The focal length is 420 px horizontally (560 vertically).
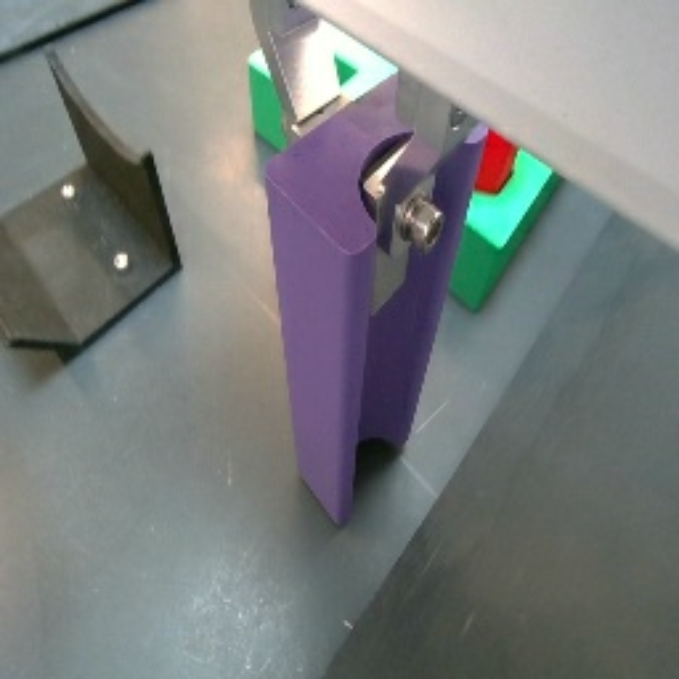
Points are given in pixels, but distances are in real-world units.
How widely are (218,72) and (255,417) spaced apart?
29.3 cm

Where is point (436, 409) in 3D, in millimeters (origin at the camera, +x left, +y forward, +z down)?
(-65, 259, 33)

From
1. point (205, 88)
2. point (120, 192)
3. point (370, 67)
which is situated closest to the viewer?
point (120, 192)

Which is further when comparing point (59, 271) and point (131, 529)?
point (59, 271)

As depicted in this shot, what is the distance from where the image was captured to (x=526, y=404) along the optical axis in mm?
236

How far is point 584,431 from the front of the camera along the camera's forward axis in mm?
198

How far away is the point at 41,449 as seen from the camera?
0.774 ft

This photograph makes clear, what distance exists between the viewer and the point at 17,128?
1.183ft

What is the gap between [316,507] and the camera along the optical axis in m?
0.23

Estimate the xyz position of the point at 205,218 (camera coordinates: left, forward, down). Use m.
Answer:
(0.098, 0.322, -0.071)

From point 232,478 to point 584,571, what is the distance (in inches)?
6.74

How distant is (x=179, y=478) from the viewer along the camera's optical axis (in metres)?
0.23

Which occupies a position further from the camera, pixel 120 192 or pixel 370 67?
pixel 370 67

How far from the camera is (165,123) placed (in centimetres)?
37.3

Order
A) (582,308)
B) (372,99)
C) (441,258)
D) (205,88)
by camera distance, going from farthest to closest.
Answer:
1. (205,88)
2. (582,308)
3. (441,258)
4. (372,99)

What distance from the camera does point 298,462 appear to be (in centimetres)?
22.7

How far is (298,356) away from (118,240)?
0.660 ft

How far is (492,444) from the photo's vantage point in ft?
0.75

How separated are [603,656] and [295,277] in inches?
5.35

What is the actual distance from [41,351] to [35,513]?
3.25 inches

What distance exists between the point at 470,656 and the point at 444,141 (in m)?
0.14

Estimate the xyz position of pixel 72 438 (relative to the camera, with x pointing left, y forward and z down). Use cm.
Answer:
(15.1, 24.0, 4.4)

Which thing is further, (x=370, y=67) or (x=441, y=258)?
(x=370, y=67)
